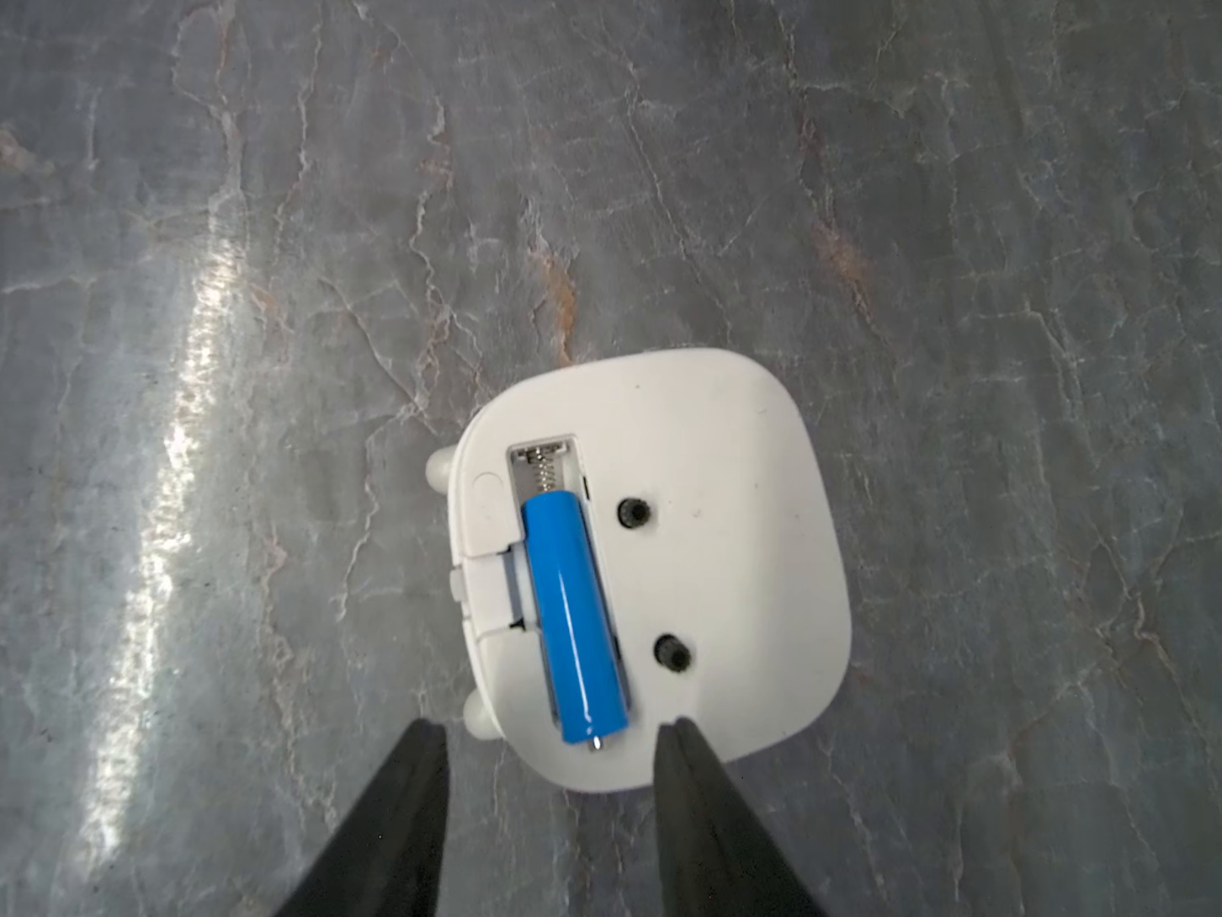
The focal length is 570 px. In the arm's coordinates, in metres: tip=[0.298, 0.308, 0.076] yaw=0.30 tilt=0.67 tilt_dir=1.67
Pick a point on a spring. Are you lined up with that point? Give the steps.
Spring: pixel (544, 468)
Where the gripper would land if it went straight down: (530, 714)
Gap right in the picture: about 0.004 m
Gap up in the picture: about 0.049 m
Picture right, in the arm's axes = (cos(yaw), sin(yaw)) = (cos(0.30), sin(0.30)) = (0.955, 0.296)
Picture up, in the arm's axes = (-sin(yaw), cos(yaw)) = (-0.296, 0.955)
Move = gap right * picture right + gap up * picture up = 0.004 * (0.955, 0.296) + 0.049 * (-0.296, 0.955) = (-0.011, 0.048) m
Goal = tip + move = (0.298, 0.308) + (-0.011, 0.048) = (0.287, 0.356) m
Length of the move = sqrt((-0.011)^2 + 0.048^2) = 0.049 m
Lined up (within 0.02 m)? 0.049 >= 0.02, so no
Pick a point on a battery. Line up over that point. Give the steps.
Battery: pixel (573, 626)
Where the gripper would land if it went straight down: (530, 714)
Gap right in the picture: about 0.008 m
Gap up in the picture: about 0.017 m
Picture right, in the arm's axes = (cos(yaw), sin(yaw)) = (cos(0.30), sin(0.30)) = (0.955, 0.296)
Picture up, in the arm's axes = (-sin(yaw), cos(yaw)) = (-0.296, 0.955)
Move = gap right * picture right + gap up * picture up = 0.008 * (0.955, 0.296) + 0.017 * (-0.296, 0.955) = (0.003, 0.019) m
Goal = tip + move = (0.298, 0.308) + (0.003, 0.019) = (0.301, 0.327) m
Length of the move = sqrt(0.003^2 + 0.019^2) = 0.019 m
Lined up before the move (within 0.02 m)? 0.019 < 0.02, so yes
